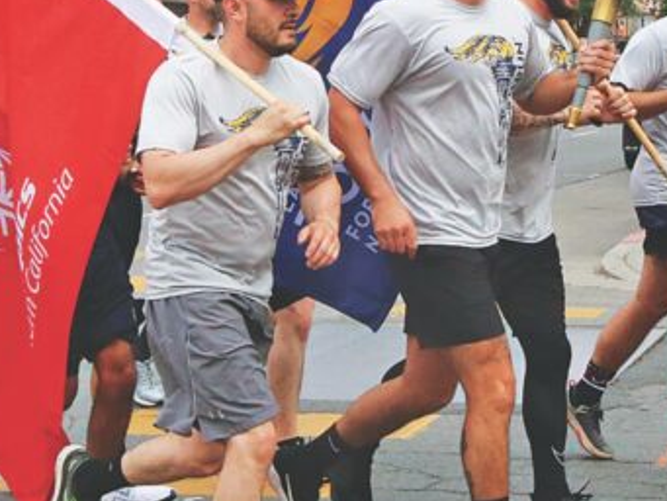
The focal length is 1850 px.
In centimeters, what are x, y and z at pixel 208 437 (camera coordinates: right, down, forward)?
(-34, 51, 501)

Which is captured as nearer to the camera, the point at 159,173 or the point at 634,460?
the point at 159,173

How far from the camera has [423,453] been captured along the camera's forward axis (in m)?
7.55

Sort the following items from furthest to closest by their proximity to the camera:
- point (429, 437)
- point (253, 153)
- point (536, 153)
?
point (429, 437), point (536, 153), point (253, 153)

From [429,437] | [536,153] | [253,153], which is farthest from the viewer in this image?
[429,437]

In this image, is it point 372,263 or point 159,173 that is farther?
point 372,263

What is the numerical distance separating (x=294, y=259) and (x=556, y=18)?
1.31m

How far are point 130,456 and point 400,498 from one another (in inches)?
64.0

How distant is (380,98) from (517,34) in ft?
1.56

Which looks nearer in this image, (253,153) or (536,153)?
(253,153)

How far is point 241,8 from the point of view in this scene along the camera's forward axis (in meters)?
5.04

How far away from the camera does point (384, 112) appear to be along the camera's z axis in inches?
222

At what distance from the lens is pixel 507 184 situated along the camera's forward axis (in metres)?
6.38

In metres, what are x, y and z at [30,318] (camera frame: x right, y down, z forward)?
(-0.86, 0.19, 5.23)

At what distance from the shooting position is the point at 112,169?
501cm

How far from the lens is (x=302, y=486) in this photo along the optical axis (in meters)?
5.81

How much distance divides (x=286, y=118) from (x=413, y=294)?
0.96 meters

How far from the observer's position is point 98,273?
247 inches

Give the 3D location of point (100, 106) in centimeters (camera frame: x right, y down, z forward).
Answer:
(-64, -40, 511)

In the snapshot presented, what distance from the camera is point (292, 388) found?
6.69 meters

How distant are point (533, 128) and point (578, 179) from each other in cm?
2146

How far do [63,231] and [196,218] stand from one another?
0.37 meters

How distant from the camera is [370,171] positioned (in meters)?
5.37
